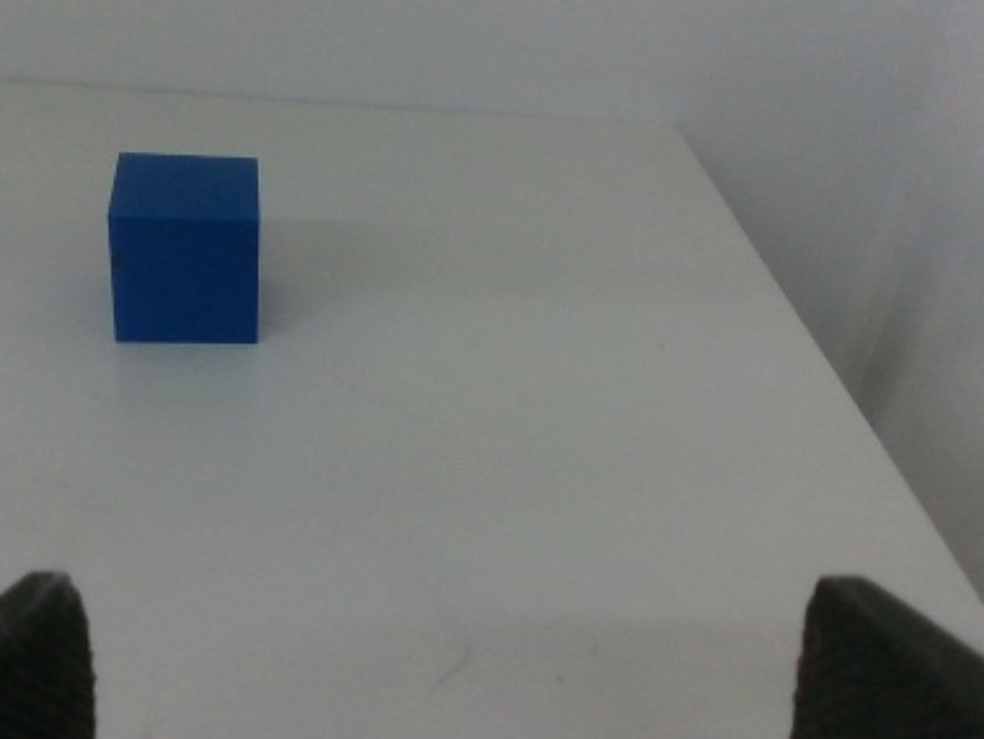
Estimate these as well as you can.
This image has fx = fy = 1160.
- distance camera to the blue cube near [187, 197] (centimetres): 42
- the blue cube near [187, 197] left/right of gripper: left
